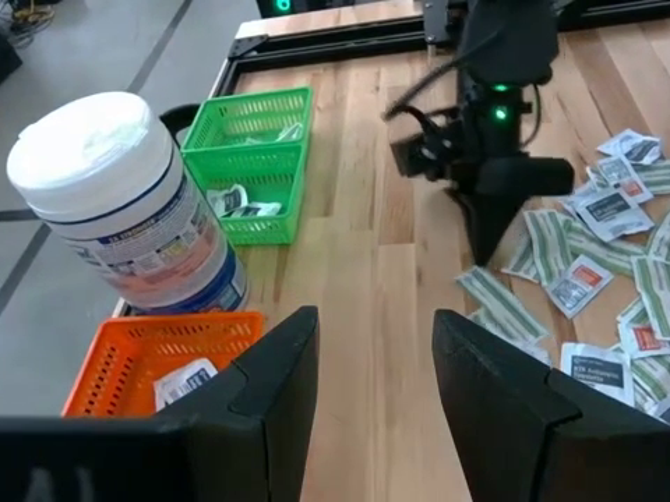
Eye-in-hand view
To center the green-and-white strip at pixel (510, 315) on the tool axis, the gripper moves 13.8 centimetres right and 13.4 centimetres down.
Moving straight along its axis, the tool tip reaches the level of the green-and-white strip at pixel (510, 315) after 26.7 centimetres.
